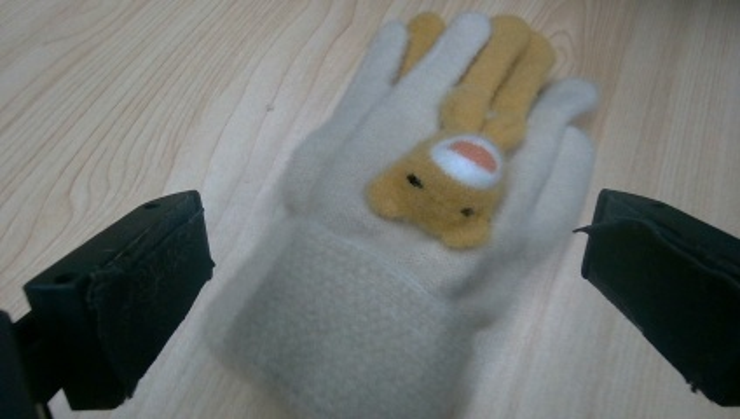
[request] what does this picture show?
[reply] it shows a knitted glove with a cartoon animal face, lying on a wood-grain surface between two black gripper jaws.
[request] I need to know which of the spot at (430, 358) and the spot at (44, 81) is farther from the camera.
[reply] spot at (44, 81)
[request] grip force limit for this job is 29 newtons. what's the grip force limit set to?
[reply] the grip force limit is 29 newtons.
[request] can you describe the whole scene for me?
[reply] a cream knitted glove with some mustard-yellow fingers lies on a pale wood-grain surface. it has a yellow animal face on it with a white and pinkish muzzle, and the face looks upside down from here. two dark gripper jaws reach in from the left and right edges.
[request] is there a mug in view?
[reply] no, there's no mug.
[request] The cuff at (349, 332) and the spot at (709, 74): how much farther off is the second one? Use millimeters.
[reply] 107
